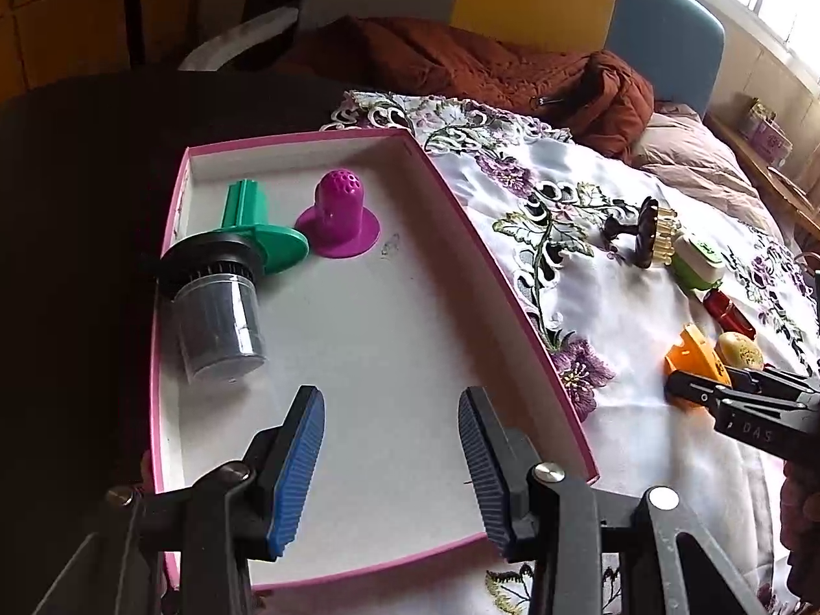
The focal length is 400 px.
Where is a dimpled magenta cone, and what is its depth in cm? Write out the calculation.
Pixel: (336, 225)
Edges: (318, 184), (351, 256)
Span in the image = sqrt((351 - 318)^2 + (256 - 184)^2) = 79 px
Real span ≈ 5.2 cm
Distance from the camera = focal length * real span / span in the image = 400 * 5.2 / 79 = 26.3 cm
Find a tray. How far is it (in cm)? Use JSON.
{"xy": [411, 321], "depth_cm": 23.0}
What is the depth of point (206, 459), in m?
0.16
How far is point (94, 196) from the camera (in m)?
0.27
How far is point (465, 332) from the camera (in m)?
0.23
